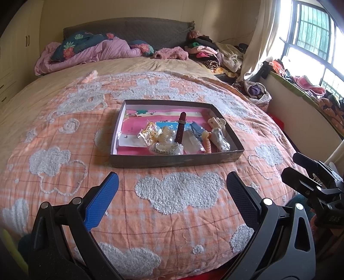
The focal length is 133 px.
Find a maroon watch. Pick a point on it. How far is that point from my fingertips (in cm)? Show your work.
Where the fingertips would meet: pixel (171, 172), depth ≈ 13.1 cm
Maroon watch: pixel (180, 129), depth ≈ 27.8 cm
Ahead = object depth - fingertip depth = 27.8 - 13.1 = 14.7 cm
Right of the fingertips ≈ 1.8 cm
Down from the fingertips ≈ -5.2 cm
Distance = √(ahead² + right² + down²) = √(14.7² + 1.8² + (-5.2)²) = 15.7 cm
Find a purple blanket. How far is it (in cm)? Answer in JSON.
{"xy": [96, 52], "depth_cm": 103.4}
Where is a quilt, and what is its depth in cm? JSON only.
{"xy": [178, 193], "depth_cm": 23.2}
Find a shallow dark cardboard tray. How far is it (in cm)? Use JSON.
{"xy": [172, 160], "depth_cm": 25.5}
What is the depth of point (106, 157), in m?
0.262
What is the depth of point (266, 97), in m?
1.243
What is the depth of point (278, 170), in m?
0.305
